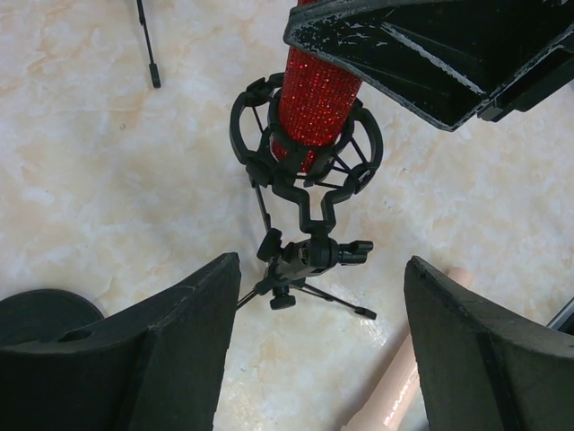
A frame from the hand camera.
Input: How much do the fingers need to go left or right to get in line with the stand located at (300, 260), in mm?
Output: 10 millimeters to the left
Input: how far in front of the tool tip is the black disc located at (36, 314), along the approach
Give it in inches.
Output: ~2 inches
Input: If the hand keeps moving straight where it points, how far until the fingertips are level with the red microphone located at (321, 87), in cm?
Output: ~9 centimeters
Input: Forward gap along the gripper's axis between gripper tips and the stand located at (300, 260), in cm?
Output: ~4 centimeters
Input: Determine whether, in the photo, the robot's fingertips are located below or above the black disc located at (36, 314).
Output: above
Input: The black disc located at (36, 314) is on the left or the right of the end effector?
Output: left
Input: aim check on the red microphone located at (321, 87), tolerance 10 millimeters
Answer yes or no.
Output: no
